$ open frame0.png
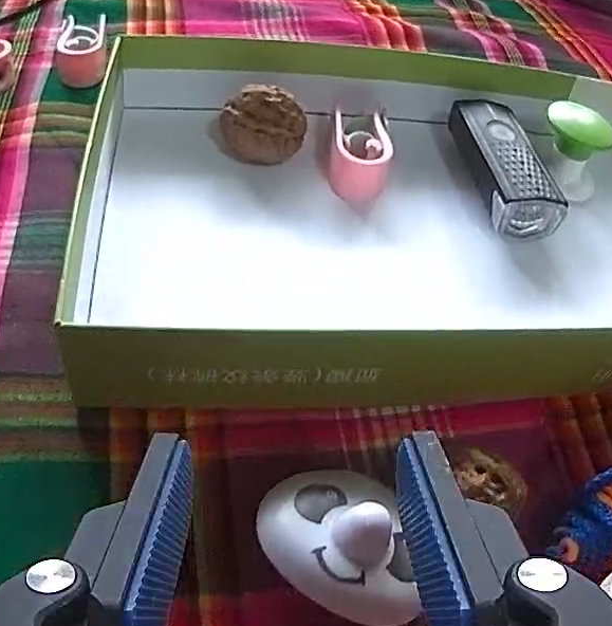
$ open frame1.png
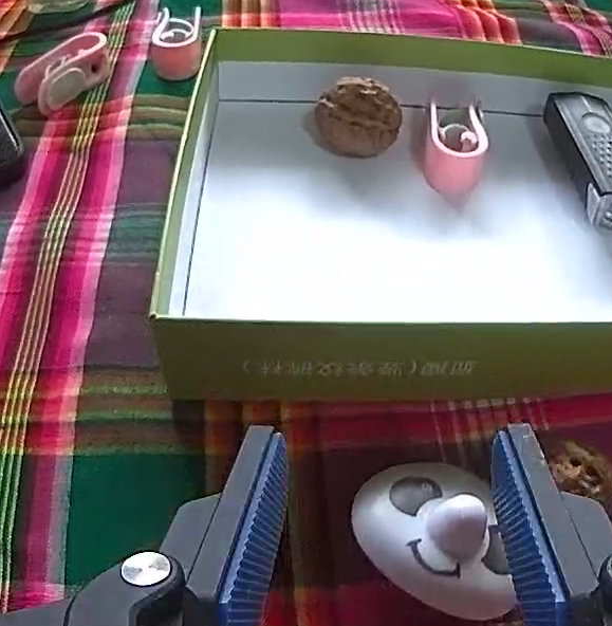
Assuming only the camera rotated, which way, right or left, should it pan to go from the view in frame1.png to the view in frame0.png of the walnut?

Right

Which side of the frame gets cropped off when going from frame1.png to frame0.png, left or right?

Left

